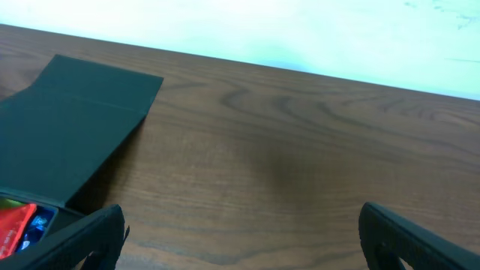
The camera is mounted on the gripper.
- fingertips → the lid seen at (69, 119): 365mm.
- the red snack packet left/right of gripper: Left.
- the red snack packet distance along gripper axis: 128mm.
